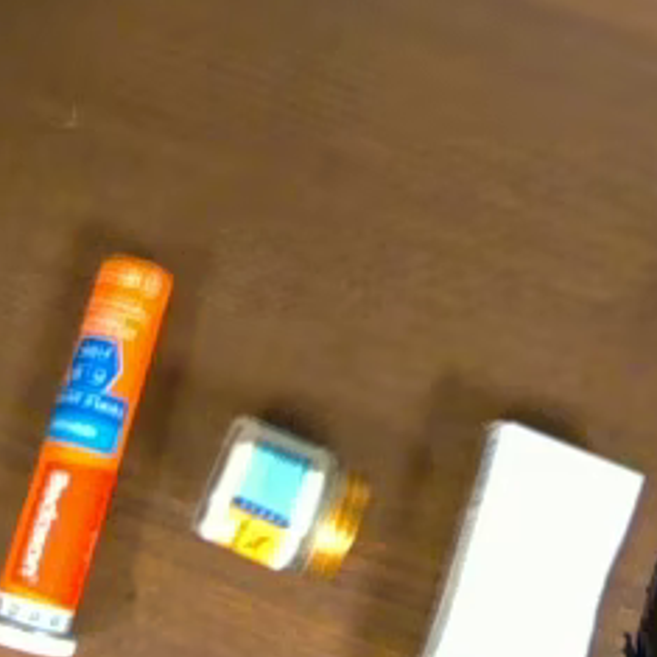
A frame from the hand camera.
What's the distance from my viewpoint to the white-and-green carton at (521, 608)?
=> 30.1cm
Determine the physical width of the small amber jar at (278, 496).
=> 5.1cm
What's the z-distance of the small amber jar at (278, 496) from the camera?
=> 30.0cm
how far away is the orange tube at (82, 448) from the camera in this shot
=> 31.5cm
